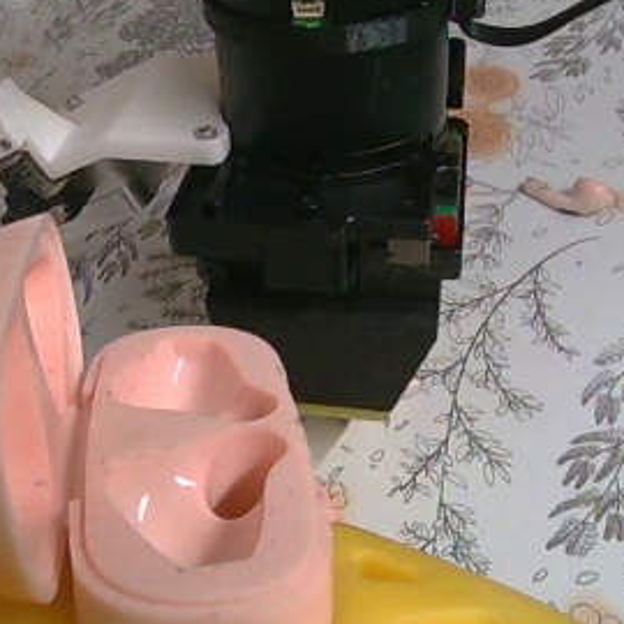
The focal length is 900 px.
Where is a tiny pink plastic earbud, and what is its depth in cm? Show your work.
Location: (590, 197)
Endpoints: (530, 197), (615, 197)
Size in the image = 615 - 530 = 85 px
Physical size ≈ 3.1 cm
Distance = focal length * physical size / size in the image = 900 * 3.1 / 85 = 32.8 cm
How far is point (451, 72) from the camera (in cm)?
24.3
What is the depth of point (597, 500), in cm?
25.9
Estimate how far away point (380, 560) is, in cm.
7.8
